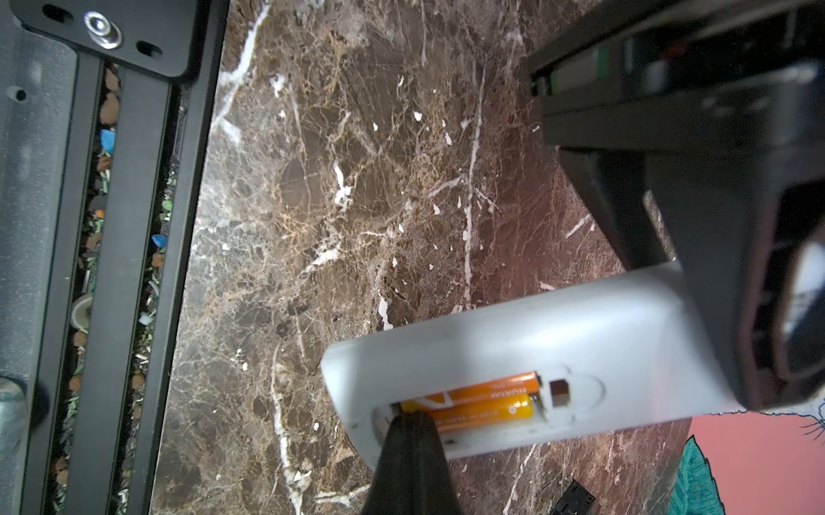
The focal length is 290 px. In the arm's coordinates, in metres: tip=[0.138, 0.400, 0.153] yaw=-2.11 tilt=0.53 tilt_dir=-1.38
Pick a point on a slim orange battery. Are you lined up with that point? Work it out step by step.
Slim orange battery: at (520, 385)
Where the gripper would land: (331, 314)
Offset right in the image ~ 0.029 m
Offset up in the image ~ 0.018 m, ignoring height (the point only appears below the landing spot because of the viewpoint)
Image right, in the arm's axes = (cos(yaw), sin(yaw)) = (cos(-2.11), sin(-2.11)) = (-0.513, -0.858)
Image up, in the arm's axes = (-sin(yaw), cos(yaw)) = (0.858, -0.513)
Move = offset right * image right + offset up * image up = 0.029 * (-0.513, -0.858) + 0.018 * (0.858, -0.513) = (0.001, -0.034) m
Goal = tip + move = (0.138, 0.400) + (0.001, -0.034) = (0.139, 0.366) m
Distance to move = sqrt(0.001**2 + (-0.034)**2) = 0.034 m
Lined up (within 0.02 m)? 0.034 >= 0.02, so no
